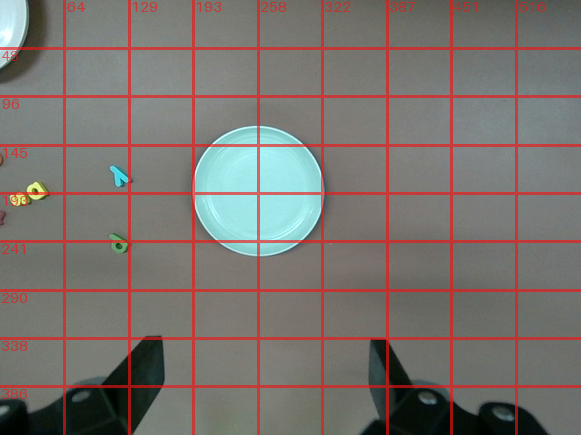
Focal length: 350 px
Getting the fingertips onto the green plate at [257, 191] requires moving 4.1 cm to the left, 5.7 cm up and 39.6 cm forward.
